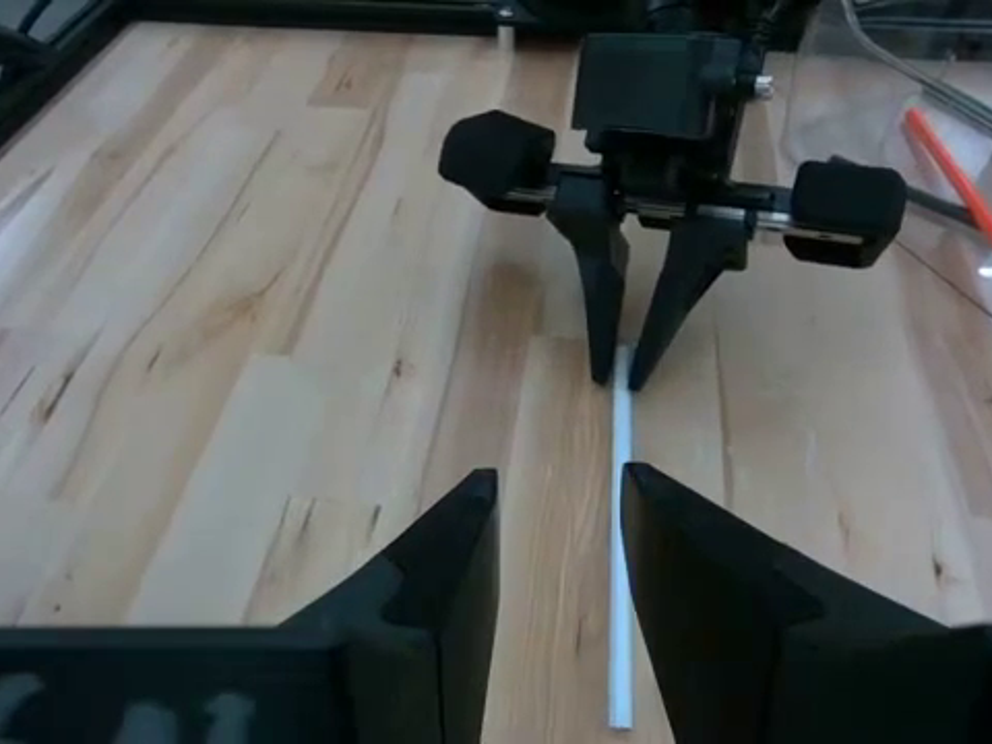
**Question:** Could you work out how far sideways the hand must move to line up with the orange-red pen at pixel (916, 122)? Reply in plain English.
**Answer:** The lateral offset of the orange-red pen from the gripper fingertips is 256 millimeters to the right.

**Question:** How far is the orange-red pen displaced vertically from the end effector's aim, in the end effector frame? Reply in plain English.
**Answer:** For the arm to point straight at the orange-red pen, its up/down shift in the gripper's own frame is 64 millimeters up.

**Question:** For this image, determine the depth of the orange-red pen. Reply in plain English.
**Answer:** The depth of the orange-red pen is 420 millimeters.

